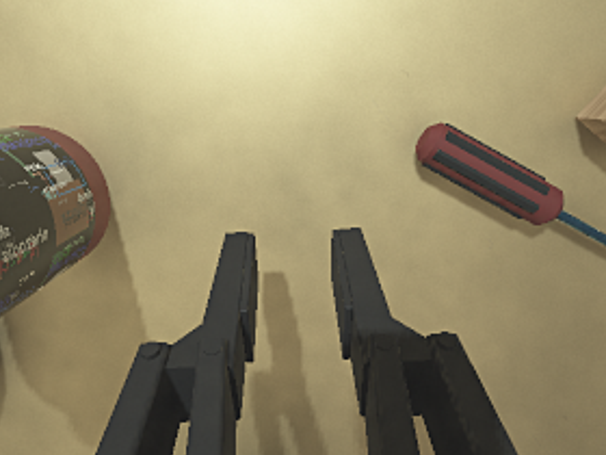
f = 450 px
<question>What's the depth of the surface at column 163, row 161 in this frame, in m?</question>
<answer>The surface at column 163, row 161 sits about 0.191 m away.</answer>
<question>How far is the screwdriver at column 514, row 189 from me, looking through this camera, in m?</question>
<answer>It's about 0.174 m away.</answer>
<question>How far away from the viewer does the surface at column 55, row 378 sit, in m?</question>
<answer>It's roughly 0.224 m from the lens.</answer>
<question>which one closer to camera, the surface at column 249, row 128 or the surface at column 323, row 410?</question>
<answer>Should be the surface at column 249, row 128.</answer>
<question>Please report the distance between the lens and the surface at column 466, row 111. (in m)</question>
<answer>Looks like 0.183 m.</answer>
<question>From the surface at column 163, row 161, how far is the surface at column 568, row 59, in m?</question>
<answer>About 0.169 m.</answer>
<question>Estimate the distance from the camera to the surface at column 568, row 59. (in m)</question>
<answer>Close to 0.176 m.</answer>
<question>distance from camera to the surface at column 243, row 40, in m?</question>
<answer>Maybe 0.176 m.</answer>
